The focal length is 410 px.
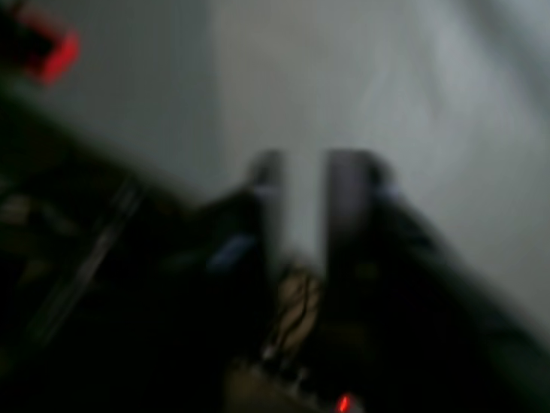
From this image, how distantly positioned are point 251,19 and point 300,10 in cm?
3.0

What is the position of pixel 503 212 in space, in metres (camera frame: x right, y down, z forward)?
(0.119, 0.003, 0.201)

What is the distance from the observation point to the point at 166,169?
0.727 feet

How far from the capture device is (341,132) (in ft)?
0.720

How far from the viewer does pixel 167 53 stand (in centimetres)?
23.9

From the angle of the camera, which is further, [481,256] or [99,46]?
[99,46]

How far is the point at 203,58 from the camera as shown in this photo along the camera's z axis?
9.30 inches

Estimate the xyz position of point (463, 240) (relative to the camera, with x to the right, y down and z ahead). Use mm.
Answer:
(96, 17, 200)

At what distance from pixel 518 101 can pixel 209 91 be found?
0.566 ft

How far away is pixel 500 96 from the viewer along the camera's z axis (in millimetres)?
217

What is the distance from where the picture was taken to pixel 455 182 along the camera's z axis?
8.17 inches

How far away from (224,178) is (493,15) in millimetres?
185

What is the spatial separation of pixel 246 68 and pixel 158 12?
6.5 cm

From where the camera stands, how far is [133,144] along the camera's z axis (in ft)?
0.743

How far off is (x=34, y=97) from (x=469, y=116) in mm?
242

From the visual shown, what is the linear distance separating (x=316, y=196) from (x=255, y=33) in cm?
10.4

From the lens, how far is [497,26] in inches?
8.96

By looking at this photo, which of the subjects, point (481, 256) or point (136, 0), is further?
point (136, 0)

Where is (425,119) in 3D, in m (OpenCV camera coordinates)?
(0.083, -0.048, 0.217)

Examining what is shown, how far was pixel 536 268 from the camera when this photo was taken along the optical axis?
0.194 metres
